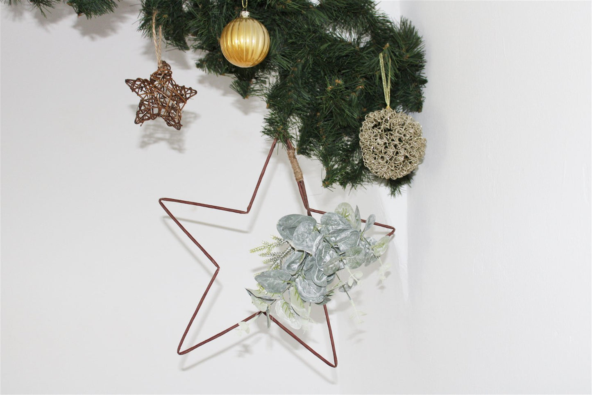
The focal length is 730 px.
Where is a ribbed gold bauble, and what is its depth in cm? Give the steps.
Location: (244, 41)
Edge pixels: (241, 12), (248, 66)
Size in pixels = sqrt((248 - 241)**2 + (66 - 12)**2) = 54 px
Real size ~ 6.7 cm
Distance = focal length * real size / size in pixels = 730 * 6.7 / 54 = 90.6 cm
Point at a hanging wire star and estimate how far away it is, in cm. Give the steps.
Location: (217, 266)
Edge pixels: (249, 320), (276, 138)
Size in pixels = sqrt((276 - 249)**2 + (320 - 138)**2) = 184 px
Real size ~ 23.2 cm
Distance = focal length * real size / size in pixels = 730 * 23.2 / 184 = 92.0 cm
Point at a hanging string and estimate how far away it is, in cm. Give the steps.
Location: (384, 80)
Edge pixels: (381, 52), (389, 107)
Size in pixels = sqrt((389 - 381)**2 + (107 - 52)**2) = 56 px
Real size ~ 7.0 cm
Distance = focal length * real size / size in pixels = 730 * 7.0 / 56 = 91.2 cm
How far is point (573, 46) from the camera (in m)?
0.70
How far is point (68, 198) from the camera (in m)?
1.23
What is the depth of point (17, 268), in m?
1.20
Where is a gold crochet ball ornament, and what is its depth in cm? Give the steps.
Location: (391, 138)
Edge pixels: (380, 54), (396, 178)
Size in pixels = sqrt((396 - 380)**2 + (178 - 54)**2) = 125 px
Real size ~ 15.3 cm
Distance = focal length * real size / size in pixels = 730 * 15.3 / 125 = 89.4 cm
